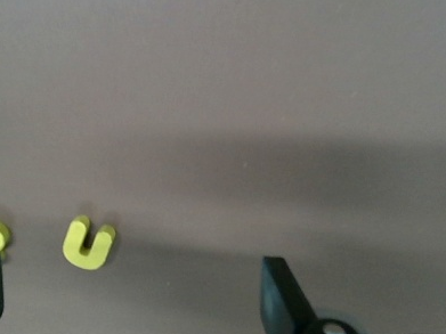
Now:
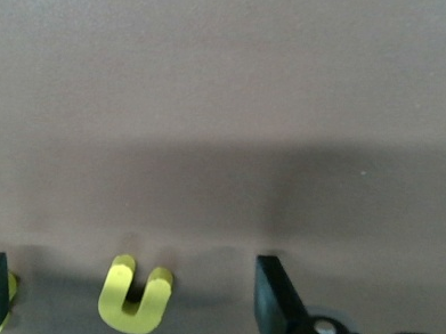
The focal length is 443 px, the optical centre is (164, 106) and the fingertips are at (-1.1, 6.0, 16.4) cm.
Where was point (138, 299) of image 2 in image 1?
[91, 245]
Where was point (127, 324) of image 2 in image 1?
[82, 262]
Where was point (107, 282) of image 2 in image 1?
[70, 233]
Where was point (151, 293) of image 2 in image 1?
[98, 241]
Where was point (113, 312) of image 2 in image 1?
[73, 254]
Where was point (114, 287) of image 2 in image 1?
[74, 237]
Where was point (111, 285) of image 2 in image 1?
[72, 235]
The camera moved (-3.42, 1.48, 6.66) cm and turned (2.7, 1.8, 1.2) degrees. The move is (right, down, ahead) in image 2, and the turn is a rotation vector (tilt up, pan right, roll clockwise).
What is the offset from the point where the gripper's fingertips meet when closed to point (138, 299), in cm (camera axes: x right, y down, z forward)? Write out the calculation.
Same point in image 1: (91, 245)
Lens distortion: small
Corrected for the turn = (91, 245) rotated by (-2.7, -1.8, -1.2) degrees = (79, 271)
Parallax in x = 79 − 138 = -59 px
Pixels from centre = 79 − 164 = -85 px
Depth = (focal length × move right − pixels from centre × move ahead) ÷ parallax = (443 × (-3.42) − (-85) × 6.66) ÷ (-59) = (-1515.06 − (-566.1)) ÷ (-59) = -948.96 ÷ (-59) = 16.1 cm
Right of the camera = (x − centre x) × depth ÷ focal length = (138 − 164) × 16.1 ÷ 443 = -0.9 cm
Down from the camera = (y − centre y) × depth ÷ focal length = (299 − 106) × 16.1 ÷ 443 = 7.0 cm
From the fingertips = (right, down, depth) − fingertips = (-0.9, 7.0, 16.1) − (-1.1, 6.0, 16.4) = (0.2, 1.0, -0.3) cm
Would closing now pinch that exact spot? maybe
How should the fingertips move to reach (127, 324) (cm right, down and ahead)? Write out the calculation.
Same point in image 1: (82, 262)
Lens distortion: small
Corrected for the turn = (82, 262) rotated by (-2.7, -1.8, -1.2) degrees = (69, 289)
Parallax in x = 69 − 127 = -58 px
Pixels from centre = 69 − 164 = -95 px
Depth = (focal length × move right − pixels from centre × move ahead) ÷ parallax = (443 × (-3.42) − (-95) × 6.66) ÷ (-58) = (-1515.06 − (-632.7)) ÷ (-58) = -882.36 ÷ (-58) = 15.2 cm
Right of the camera = (x − centre x) × depth ÷ focal length = (127 − 164) × 15.2 ÷ 443 = -1.3 cm
Down from the camera = (y − centre y) × depth ÷ focal length = (324 − 106) × 15.2 ÷ 443 = 7.5 cm
From the fingertips = (right, down, depth) − fingertips = (-1.3, 7.5, 15.2) − (-1.1, 6.0, 16.4) = (-0.2, 1.5, -1.2) cm
Would closing now pinch that exact spot? maybe
